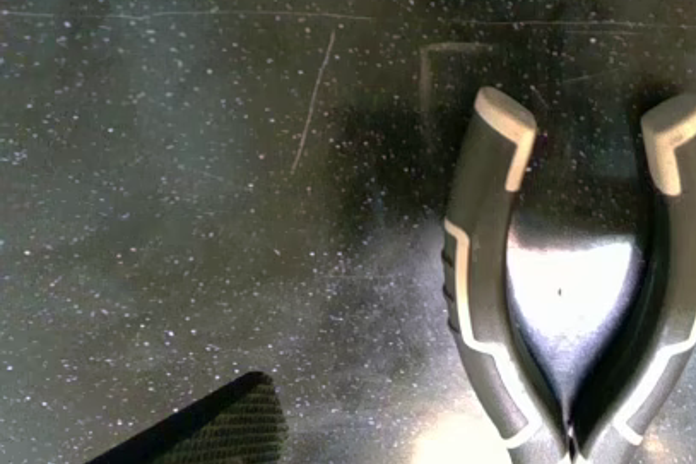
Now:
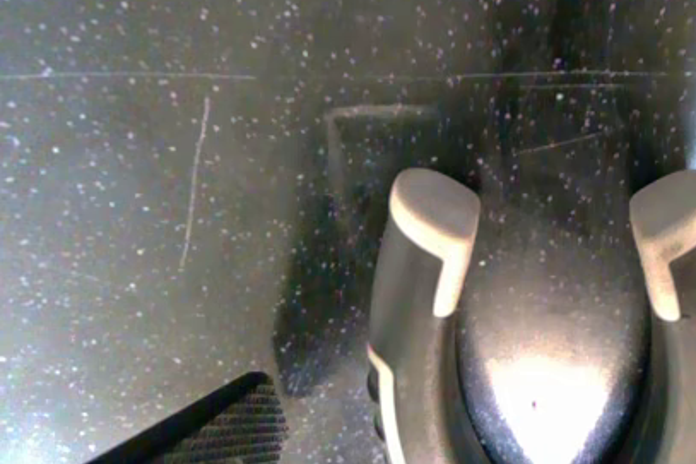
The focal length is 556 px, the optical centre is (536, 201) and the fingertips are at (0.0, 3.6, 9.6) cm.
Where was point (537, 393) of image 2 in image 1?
[564, 281]
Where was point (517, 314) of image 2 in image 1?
[552, 212]
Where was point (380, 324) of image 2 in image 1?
[462, 201]
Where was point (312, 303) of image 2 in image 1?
[392, 202]
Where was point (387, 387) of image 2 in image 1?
[463, 251]
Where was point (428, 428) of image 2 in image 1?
[492, 286]
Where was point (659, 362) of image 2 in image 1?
[661, 243]
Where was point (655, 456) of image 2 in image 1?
[657, 318]
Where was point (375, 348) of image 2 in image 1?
[454, 221]
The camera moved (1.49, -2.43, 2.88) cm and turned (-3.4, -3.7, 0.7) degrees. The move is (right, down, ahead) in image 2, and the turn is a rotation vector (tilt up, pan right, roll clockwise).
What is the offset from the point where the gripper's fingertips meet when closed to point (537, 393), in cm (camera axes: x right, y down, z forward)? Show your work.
Same point in image 1: (564, 281)
Lens distortion: small
Corrected for the turn = (564, 281) rotated by (3.4, 3.7, -0.7) degrees = (601, 247)
Parallax in y = 247 - 393 = -146 px
Pixels from centre = 247 - 201 = 46 px
Depth = (focal length * move down - pixels from centre * move ahead) / parallax = (556 * (-2.43) - 46 * 2.88) / (-146) = (-1351.08 - 132.48) / (-146) = -1483.56 / (-146) = 10.2 cm
Right of the camera = (x - centre x) * depth / focal length = (537 - 536) * 10.2 / 556 = 0.0 cm
Down from the camera = (y - centre y) * depth / focal length = (393 - 201) * 10.2 / 556 = 3.5 cm
From the fingertips = (right, down, depth) - fingertips = (0.0, 3.5, 10.2) - (0.0, 3.6, 9.6) = (0.0, -0.1, 0.6) cm
Between the fingers? yes
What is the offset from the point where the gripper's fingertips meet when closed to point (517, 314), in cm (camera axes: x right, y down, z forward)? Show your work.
Same point in image 1: (552, 212)
Lens distortion: small
Corrected for the turn = (552, 212) rotated by (3.4, 3.7, -0.7) degrees = (588, 179)
Parallax in y = 179 - 314 = -135 px
Pixels from centre = 179 - 201 = -22 px
Depth = (focal length * move down - pixels from centre * move ahead) / parallax = (556 * (-2.43) - (-22) * 2.88) / (-135) = (-1351.08 - (-63.36)) / (-135) = -1287.72 / (-135) = 9.5 cm
Right of the camera = (x - centre x) * depth / focal length = (517 - 536) * 9.5 / 556 = -0.3 cm
Down from the camera = (y - centre y) * depth / focal length = (314 - 201) * 9.5 / 556 = 1.9 cm
From the fingertips = (right, down, depth) - fingertips = (-0.3, 1.9, 9.5) - (0.0, 3.6, 9.6) = (-0.3, -1.7, -0.1) cm
Between the fingers? maybe
